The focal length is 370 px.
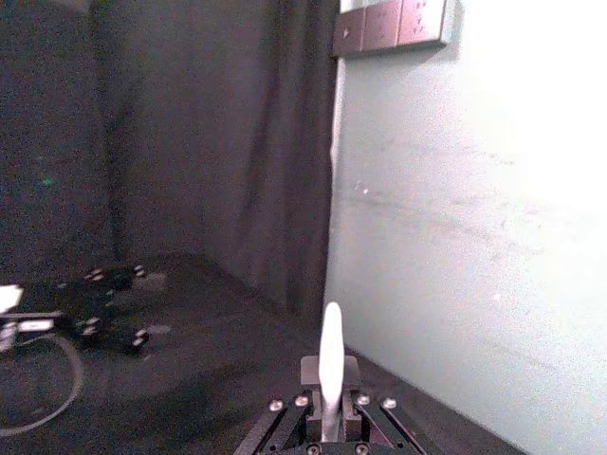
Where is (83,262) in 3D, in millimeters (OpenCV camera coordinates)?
(-455, 70, 771)

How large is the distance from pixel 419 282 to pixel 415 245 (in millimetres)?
76

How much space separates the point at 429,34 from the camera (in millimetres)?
671

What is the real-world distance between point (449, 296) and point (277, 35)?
66.1 centimetres

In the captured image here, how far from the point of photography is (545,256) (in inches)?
23.81

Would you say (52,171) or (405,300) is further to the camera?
(405,300)

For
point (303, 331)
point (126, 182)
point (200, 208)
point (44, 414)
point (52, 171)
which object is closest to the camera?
point (44, 414)

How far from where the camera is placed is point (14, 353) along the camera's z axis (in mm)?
464

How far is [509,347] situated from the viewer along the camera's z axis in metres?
0.66

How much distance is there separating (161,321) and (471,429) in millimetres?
436

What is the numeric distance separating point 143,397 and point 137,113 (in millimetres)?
560

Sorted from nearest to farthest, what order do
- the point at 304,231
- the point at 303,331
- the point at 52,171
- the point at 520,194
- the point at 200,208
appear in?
the point at 303,331 → the point at 520,194 → the point at 52,171 → the point at 200,208 → the point at 304,231

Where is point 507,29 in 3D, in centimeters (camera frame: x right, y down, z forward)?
(33.9, -32.9, 61.2)

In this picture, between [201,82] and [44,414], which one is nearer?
[44,414]

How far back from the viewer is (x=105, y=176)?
0.75 metres

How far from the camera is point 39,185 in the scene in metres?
0.69

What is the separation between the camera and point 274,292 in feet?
3.18

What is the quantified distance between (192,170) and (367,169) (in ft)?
1.29

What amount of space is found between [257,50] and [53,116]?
422 millimetres

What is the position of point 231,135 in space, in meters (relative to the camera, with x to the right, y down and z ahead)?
(-0.160, -0.210, 0.840)

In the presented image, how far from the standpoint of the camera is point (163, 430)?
0.36 meters

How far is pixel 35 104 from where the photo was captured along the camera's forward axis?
0.65m

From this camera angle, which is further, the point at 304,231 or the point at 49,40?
the point at 304,231
